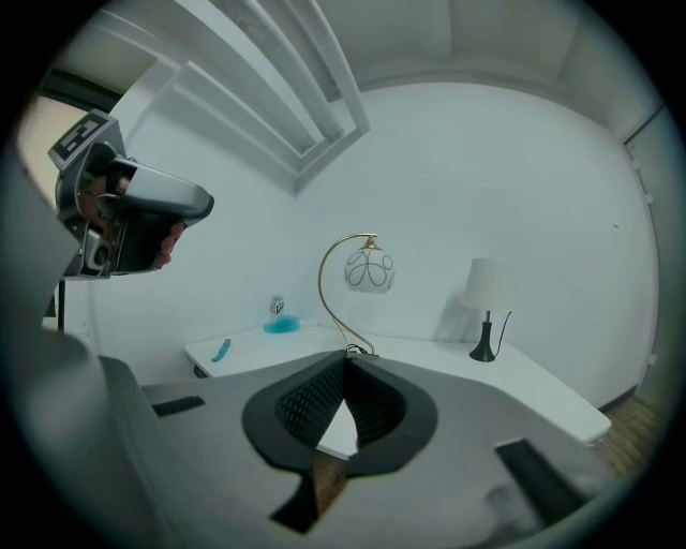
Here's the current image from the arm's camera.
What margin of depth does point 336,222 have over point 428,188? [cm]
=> 17.4 centimeters
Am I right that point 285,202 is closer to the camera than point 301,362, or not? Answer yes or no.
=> no
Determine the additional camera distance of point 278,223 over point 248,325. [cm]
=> 17.7 centimeters
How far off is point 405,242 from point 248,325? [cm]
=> 85.5 centimeters
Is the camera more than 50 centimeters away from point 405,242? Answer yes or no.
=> yes
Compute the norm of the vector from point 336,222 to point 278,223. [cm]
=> 33.7 centimeters
